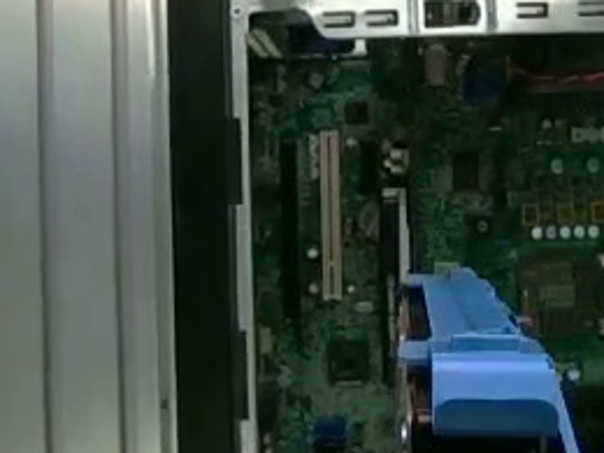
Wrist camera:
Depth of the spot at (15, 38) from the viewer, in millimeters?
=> 514 millimeters
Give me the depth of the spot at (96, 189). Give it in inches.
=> 20.2 inches
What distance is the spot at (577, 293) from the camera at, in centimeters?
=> 47.1 centimeters
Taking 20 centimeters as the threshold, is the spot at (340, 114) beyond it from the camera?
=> yes
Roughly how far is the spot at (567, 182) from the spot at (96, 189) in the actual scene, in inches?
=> 9.9 inches
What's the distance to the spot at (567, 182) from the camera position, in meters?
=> 0.470 meters
